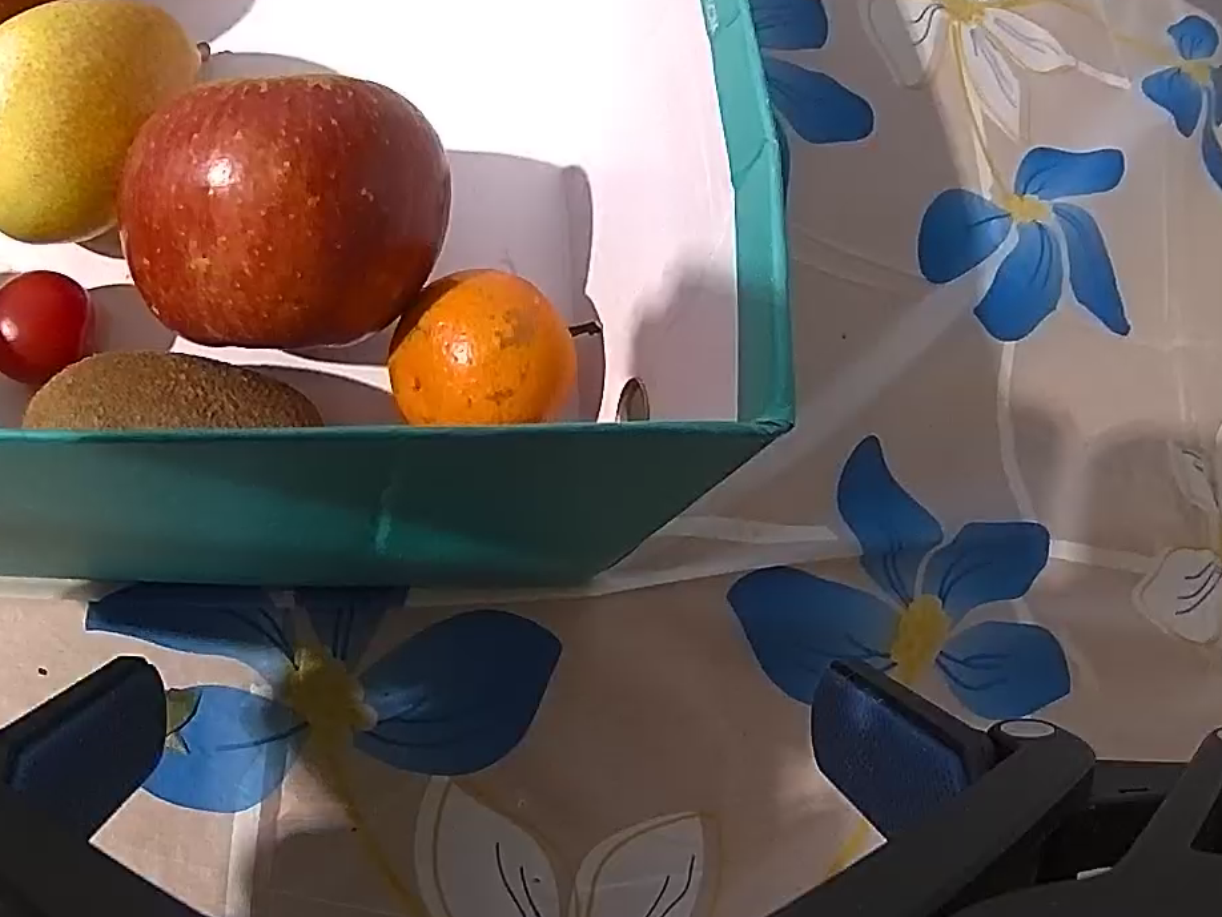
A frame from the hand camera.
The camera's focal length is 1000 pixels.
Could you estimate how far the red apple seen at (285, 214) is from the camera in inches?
7.0 inches.
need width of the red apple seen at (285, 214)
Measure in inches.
2.6 inches.
